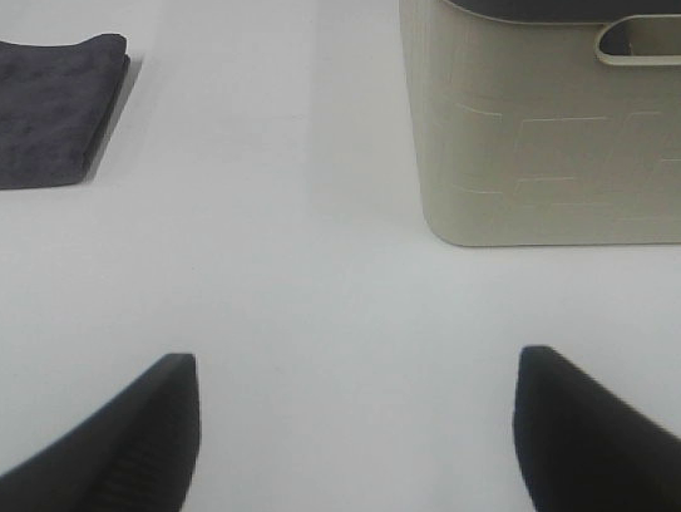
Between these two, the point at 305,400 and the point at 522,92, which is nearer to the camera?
the point at 522,92

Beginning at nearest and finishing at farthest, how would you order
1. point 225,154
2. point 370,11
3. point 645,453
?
1. point 645,453
2. point 225,154
3. point 370,11

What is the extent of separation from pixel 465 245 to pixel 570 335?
3.63 inches

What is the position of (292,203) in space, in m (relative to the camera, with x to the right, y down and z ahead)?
(-0.036, -0.040, 0.479)

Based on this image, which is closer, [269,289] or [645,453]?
[645,453]

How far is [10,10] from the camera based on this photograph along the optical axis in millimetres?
652

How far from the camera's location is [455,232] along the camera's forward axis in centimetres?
43.6

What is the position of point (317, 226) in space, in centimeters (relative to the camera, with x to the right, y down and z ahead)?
(-1.7, -2.2, 46.5)

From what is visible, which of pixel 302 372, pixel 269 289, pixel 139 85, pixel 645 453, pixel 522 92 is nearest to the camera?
pixel 645 453

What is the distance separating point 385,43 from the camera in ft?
1.981

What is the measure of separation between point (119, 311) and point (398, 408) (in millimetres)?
194

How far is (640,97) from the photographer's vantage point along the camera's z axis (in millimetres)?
325

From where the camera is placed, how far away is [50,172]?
485 millimetres

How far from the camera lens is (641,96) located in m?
0.324

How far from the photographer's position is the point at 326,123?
53.5 cm

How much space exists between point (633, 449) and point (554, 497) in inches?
1.02

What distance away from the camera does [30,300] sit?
0.431 m

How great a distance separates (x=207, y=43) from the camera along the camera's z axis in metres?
0.611

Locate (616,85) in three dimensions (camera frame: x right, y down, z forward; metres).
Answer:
(0.142, -0.087, 0.319)

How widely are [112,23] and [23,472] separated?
0.643m

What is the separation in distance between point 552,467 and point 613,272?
364mm

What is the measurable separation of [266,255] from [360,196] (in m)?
0.089

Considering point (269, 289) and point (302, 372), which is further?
point (269, 289)
